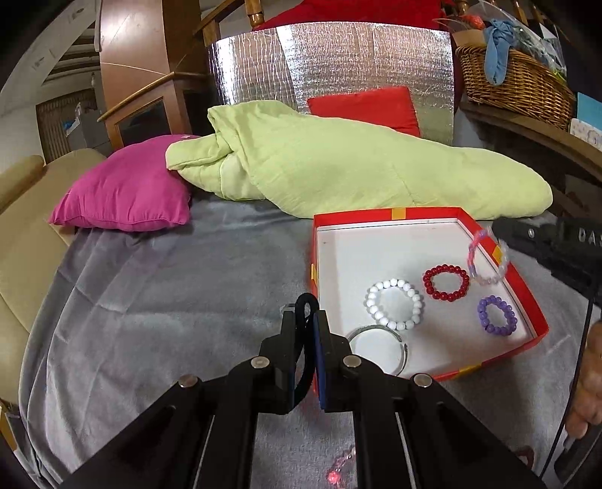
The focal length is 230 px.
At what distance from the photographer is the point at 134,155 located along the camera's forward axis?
16.63 inches

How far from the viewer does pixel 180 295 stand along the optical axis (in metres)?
0.300

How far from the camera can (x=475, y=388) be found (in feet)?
0.471

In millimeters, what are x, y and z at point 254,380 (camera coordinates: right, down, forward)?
(-16, 42, 72)

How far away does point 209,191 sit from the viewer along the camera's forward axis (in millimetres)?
417

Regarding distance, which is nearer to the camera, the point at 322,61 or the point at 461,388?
the point at 461,388

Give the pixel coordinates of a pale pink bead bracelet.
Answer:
[485, 260]

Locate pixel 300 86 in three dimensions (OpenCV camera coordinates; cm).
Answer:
(-0.1, -67.5, 72.5)

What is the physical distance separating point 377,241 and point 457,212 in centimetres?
17.0

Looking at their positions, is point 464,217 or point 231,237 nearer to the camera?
point 464,217

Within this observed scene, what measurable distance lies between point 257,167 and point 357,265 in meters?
0.222

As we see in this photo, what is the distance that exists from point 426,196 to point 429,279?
0.183 m

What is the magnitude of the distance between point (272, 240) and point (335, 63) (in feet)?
2.598

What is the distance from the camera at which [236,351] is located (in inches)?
8.80

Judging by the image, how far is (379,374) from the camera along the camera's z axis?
7.1 centimetres

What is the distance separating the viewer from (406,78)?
0.635 meters

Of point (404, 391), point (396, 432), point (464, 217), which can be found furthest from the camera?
point (464, 217)

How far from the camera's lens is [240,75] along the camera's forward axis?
69.7 cm

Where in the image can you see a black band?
[303,305]

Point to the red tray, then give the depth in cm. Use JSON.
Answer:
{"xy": [391, 216], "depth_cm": 34.8}
